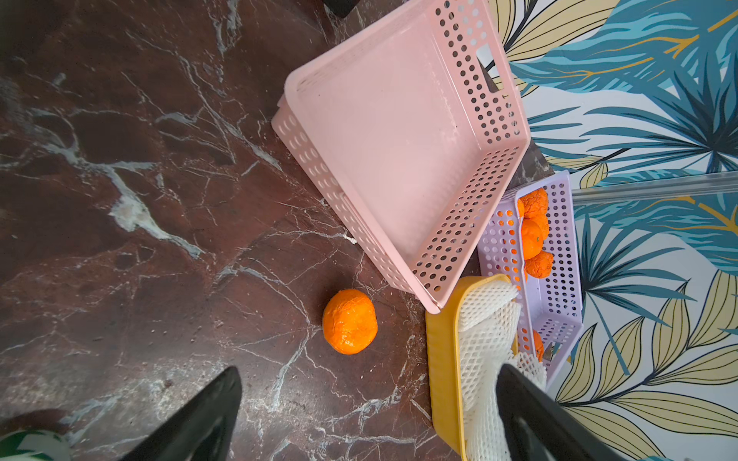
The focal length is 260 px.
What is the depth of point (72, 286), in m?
0.179
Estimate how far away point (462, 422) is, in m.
0.339
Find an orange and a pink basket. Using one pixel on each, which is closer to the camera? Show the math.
Orange: pixel (349, 315), depth ~ 26.5 cm
Pink basket: pixel (408, 145), depth ~ 37.2 cm
Depths: 26.5 < 37.2
Closer to the camera: orange
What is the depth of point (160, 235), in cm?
20.8
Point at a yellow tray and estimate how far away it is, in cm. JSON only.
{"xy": [442, 324], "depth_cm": 35.3}
